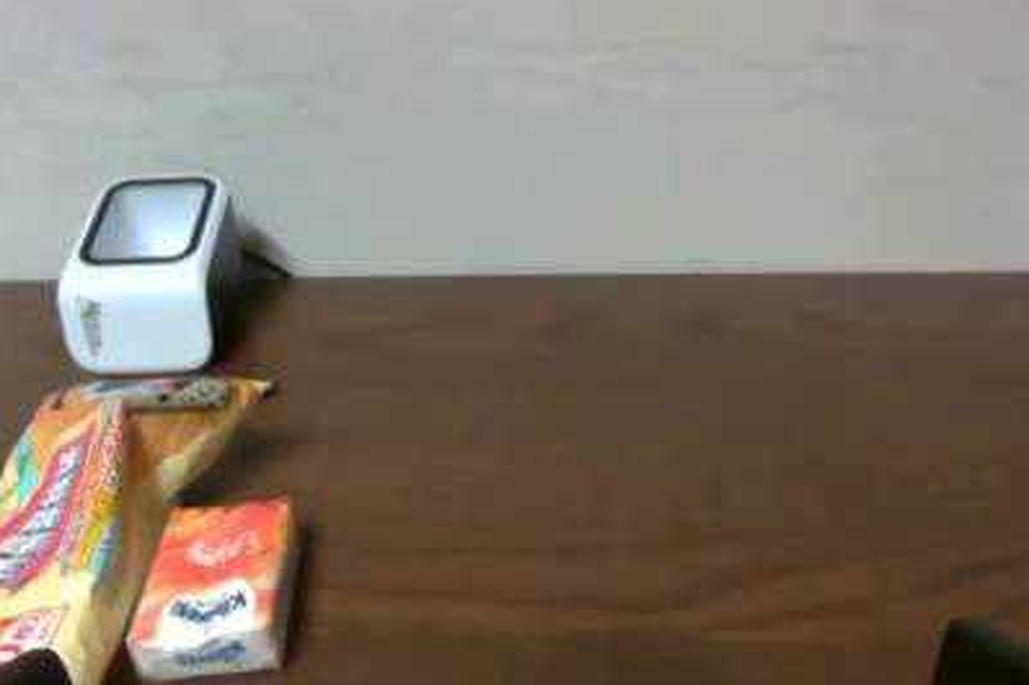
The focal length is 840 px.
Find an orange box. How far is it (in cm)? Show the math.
Position in the image: (210, 624)
Edges: (143, 597), (290, 583)
Size in pixels = sqrt((290 - 143)**2 + (597 - 583)**2) = 148 px
Actual size ~ 5.3 cm
Depth = focal length * actual size / size in pixels = 840 * 5.3 / 148 = 30.1 cm
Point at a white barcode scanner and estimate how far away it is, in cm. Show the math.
Position in the image: (151, 272)
Edges: (59, 278), (238, 271)
Size in pixels = sqrt((238 - 59)**2 + (278 - 271)**2) = 179 px
Actual size ~ 10.2 cm
Depth = focal length * actual size / size in pixels = 840 * 10.2 / 179 = 47.9 cm
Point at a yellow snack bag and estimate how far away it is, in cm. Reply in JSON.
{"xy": [32, 582], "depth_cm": 29.6}
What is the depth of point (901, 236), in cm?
58.2
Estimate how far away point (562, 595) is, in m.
0.335
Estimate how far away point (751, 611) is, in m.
0.322
